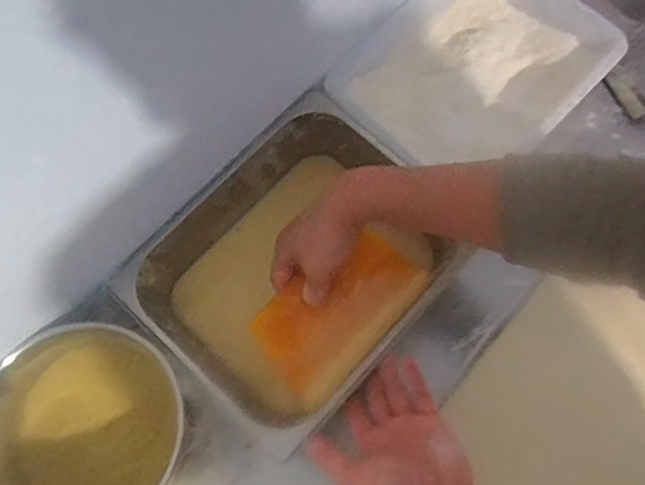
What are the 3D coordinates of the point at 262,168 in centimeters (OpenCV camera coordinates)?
(-7.3, -8.9, 65.4)

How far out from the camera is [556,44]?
69.6 centimetres

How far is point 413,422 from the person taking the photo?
500 millimetres

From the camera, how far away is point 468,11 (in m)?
0.713

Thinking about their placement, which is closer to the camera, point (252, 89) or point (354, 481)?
point (354, 481)

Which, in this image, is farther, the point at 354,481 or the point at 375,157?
the point at 375,157

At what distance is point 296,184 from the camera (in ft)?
2.245

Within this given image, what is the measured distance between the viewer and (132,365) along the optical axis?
592 millimetres

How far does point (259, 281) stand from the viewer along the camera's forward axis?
0.712 meters

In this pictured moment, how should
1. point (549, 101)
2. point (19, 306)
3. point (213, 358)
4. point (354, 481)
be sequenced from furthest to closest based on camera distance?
point (549, 101), point (213, 358), point (19, 306), point (354, 481)

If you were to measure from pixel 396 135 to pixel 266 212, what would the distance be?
19.2cm

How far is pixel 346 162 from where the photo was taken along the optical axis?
662 mm

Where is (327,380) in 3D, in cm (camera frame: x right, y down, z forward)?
(0.6, 14.3, 56.0)

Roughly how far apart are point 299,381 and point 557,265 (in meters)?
0.285

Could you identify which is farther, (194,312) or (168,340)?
(194,312)

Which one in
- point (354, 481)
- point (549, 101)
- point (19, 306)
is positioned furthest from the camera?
point (549, 101)

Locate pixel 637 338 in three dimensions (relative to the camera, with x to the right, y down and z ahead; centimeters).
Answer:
(35.2, 10.8, 60.2)

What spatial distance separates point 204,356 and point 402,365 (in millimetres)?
212

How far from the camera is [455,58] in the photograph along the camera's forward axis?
2.332 ft

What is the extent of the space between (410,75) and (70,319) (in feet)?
1.626

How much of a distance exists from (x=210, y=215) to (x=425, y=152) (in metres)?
0.269

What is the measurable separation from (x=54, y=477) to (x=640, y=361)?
64.9cm

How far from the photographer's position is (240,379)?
1.944 ft
